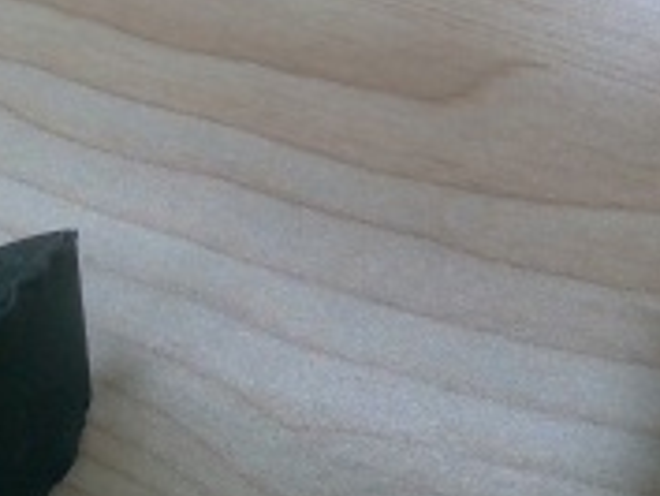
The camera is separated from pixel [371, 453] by 0.100 m.
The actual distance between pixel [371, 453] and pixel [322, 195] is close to 0.037 m.
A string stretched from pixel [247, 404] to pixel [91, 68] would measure 0.060 m.
